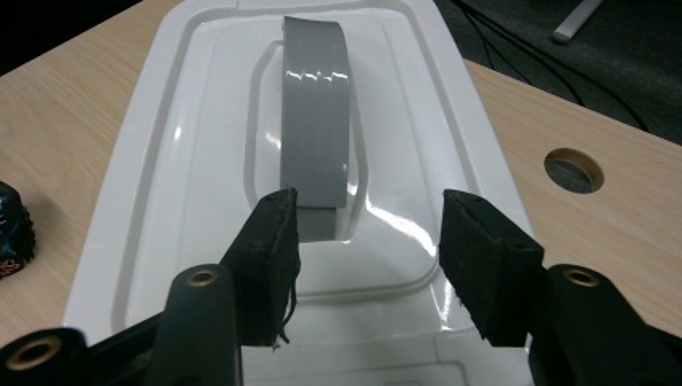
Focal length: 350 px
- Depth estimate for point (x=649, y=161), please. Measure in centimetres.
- Maybe 31 centimetres.
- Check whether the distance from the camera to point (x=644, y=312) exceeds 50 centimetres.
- no
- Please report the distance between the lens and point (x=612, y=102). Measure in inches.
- I'd say 49 inches.
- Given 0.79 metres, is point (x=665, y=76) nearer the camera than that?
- no
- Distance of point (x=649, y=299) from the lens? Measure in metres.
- Estimated at 0.25 metres.
